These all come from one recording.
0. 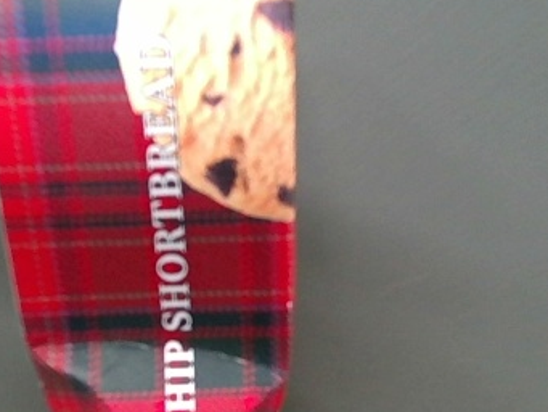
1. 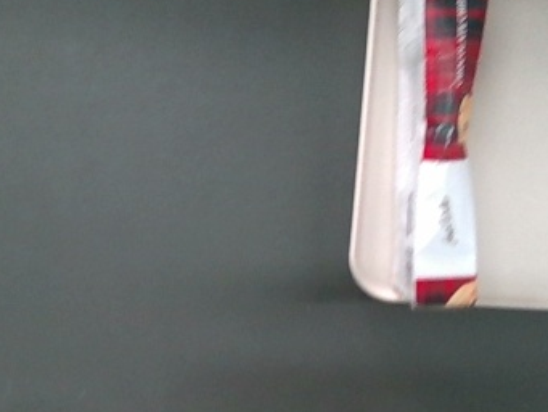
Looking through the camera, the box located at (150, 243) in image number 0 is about 3.6 inches away.
